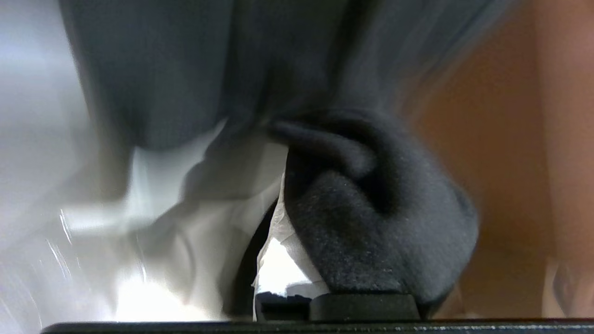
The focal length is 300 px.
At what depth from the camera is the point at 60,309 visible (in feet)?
0.85

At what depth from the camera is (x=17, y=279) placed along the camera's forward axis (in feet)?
0.82

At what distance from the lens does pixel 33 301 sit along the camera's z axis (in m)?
0.26

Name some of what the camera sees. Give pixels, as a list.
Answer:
- black garment (371, 222)

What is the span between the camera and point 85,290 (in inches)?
10.55

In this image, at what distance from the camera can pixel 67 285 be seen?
263 mm
